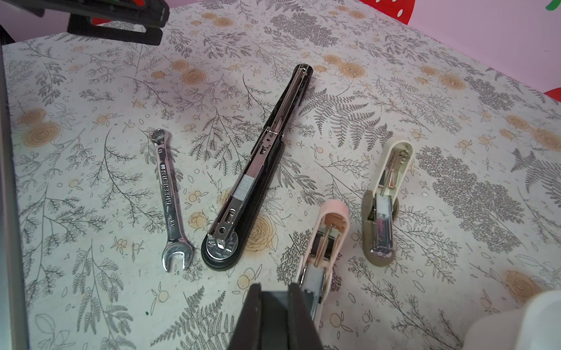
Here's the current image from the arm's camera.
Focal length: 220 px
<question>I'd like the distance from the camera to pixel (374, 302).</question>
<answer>Pixel (374, 302) sits about 19.0 cm away.</answer>
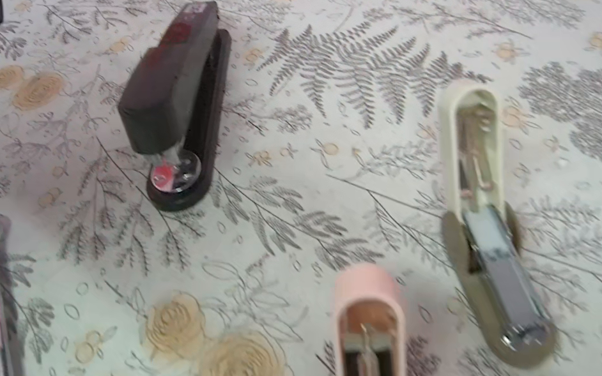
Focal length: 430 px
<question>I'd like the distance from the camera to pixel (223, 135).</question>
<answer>Pixel (223, 135) sits about 27.6 cm away.</answer>
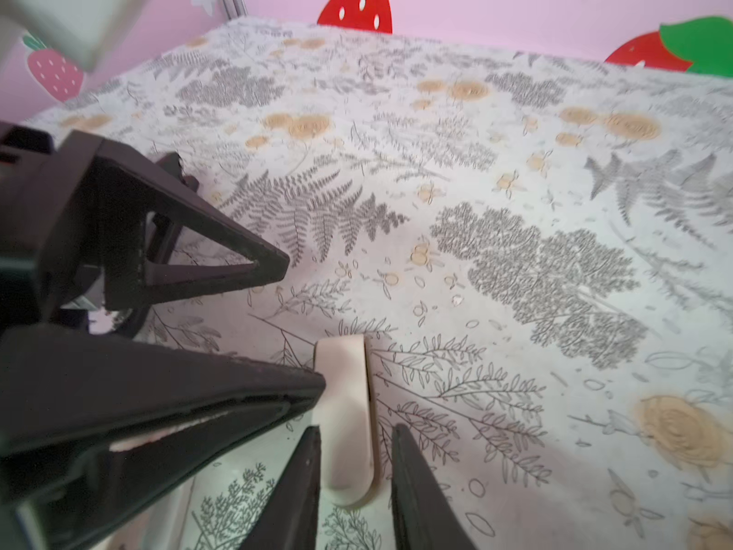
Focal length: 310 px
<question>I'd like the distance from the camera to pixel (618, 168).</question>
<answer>Pixel (618, 168) sits about 24.0 cm away.</answer>
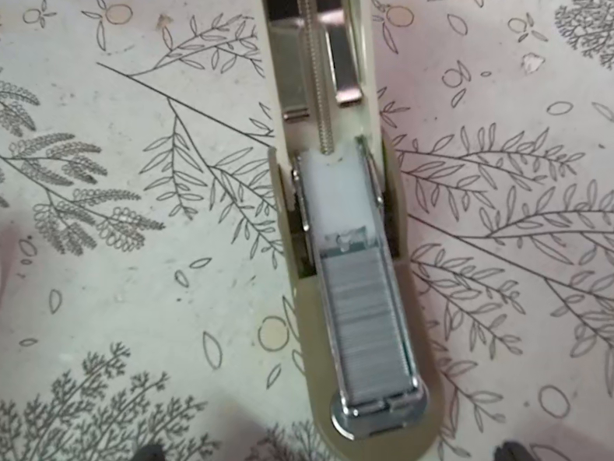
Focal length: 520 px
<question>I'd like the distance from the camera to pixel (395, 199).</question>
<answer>Pixel (395, 199) sits about 11.2 cm away.</answer>
